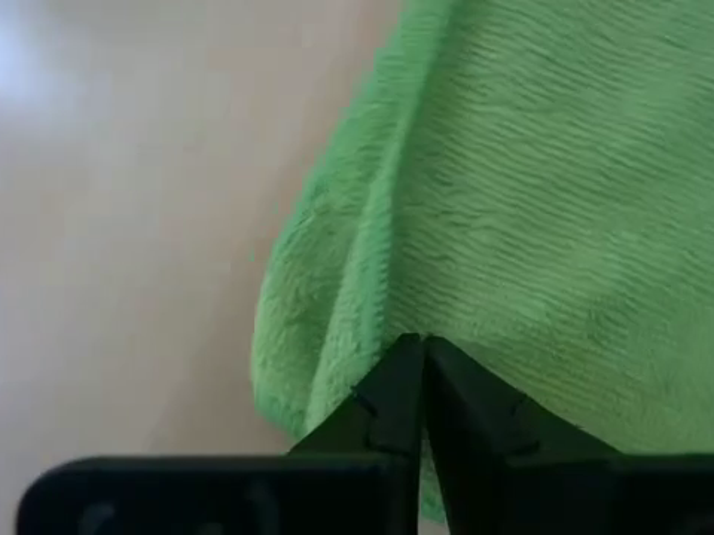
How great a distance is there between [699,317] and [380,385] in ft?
0.254

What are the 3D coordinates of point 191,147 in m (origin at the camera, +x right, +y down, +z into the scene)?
(-0.040, -0.029, 0.118)

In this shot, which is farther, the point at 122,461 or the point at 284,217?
the point at 284,217

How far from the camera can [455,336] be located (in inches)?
4.27

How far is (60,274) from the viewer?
0.119 metres

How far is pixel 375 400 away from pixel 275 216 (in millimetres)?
57

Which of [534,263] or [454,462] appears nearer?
[454,462]

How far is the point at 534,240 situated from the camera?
0.353 feet

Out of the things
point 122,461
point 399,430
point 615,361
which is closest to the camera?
point 122,461

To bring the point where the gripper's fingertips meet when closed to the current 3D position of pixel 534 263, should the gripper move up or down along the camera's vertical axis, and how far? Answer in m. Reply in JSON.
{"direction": "up", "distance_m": 0.021}

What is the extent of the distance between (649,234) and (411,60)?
0.067m

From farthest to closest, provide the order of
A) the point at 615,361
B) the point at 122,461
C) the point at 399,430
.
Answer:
the point at 615,361 → the point at 399,430 → the point at 122,461

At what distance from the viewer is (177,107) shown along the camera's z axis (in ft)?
0.390

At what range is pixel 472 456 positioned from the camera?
0.220 ft

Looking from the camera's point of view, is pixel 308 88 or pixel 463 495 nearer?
pixel 463 495

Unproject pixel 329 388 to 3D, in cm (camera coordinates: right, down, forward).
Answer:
(-0.6, 2.7, 10.7)

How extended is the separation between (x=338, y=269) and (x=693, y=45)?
0.314ft

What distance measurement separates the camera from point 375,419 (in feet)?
0.218

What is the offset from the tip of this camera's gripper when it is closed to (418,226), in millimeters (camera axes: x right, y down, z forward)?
(-1, -29, 1)

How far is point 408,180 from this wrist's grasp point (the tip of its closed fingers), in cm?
4.0

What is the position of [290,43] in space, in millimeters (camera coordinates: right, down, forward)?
(-16, -54, 117)

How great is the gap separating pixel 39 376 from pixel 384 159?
97 mm

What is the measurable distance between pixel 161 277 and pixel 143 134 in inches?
1.39

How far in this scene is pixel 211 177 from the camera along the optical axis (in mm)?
116

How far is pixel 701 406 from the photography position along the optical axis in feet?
0.333

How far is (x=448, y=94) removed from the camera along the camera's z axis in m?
0.112

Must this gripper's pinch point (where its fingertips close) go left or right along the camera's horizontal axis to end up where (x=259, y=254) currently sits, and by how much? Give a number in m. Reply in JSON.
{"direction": "left", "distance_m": 0.037}
